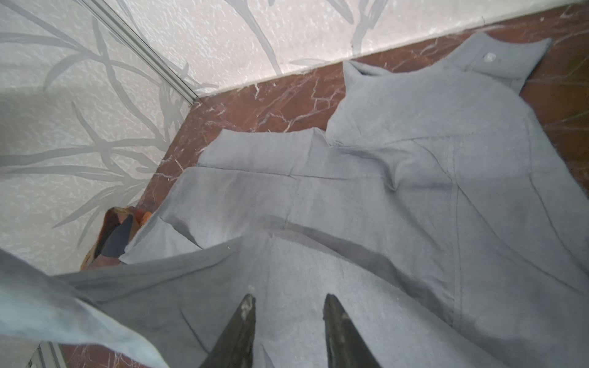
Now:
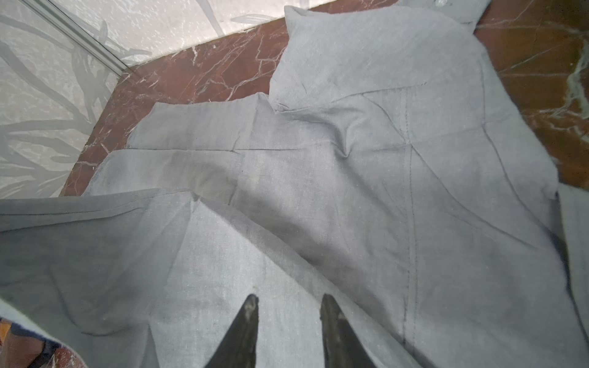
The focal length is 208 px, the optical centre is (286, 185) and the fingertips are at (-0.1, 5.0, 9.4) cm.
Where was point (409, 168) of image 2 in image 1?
[456, 206]
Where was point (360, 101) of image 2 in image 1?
[410, 145]
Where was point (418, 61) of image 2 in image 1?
[466, 114]
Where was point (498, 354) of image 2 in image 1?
out of view
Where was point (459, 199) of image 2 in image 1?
[504, 239]
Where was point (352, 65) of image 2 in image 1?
[404, 115]
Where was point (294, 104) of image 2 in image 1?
[349, 142]
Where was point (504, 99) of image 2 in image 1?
[550, 154]
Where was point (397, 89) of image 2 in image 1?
[445, 137]
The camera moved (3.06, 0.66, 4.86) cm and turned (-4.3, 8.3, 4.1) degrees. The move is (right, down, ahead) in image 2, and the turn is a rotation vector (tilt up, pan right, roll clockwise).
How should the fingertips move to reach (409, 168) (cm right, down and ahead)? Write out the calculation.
Same point in image 1: (456, 206)
Lens distortion: small, but non-square pixels can throw off triangulation
Depth ≈ 19.1 cm
Right of the camera = (x - centre x) * depth / focal length = (409 - 286) * 19.1 / 208 = 11.3 cm
Down from the camera = (y - centre y) * depth / focal length = (168 - 185) * 19.1 / 208 = -1.6 cm
From the fingertips = (right, down, depth) - fingertips = (11.3, -1.6, 19.1) - (-0.1, 5.0, 9.4) = (11.4, -6.6, 9.7) cm
Between the fingers? no
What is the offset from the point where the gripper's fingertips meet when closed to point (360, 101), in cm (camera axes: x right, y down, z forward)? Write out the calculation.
Same point in image 1: (410, 145)
Lens distortion: small, but non-square pixels can throw off triangulation
Depth ≈ 20.1 cm
Right of the camera ≈ 7.1 cm
Down from the camera ≈ -7.7 cm
From the fingertips = (right, down, depth) - fingertips = (7.1, -7.7, 20.1) - (-0.1, 5.0, 9.4) = (7.2, -12.7, 10.7) cm
Between the fingers? no
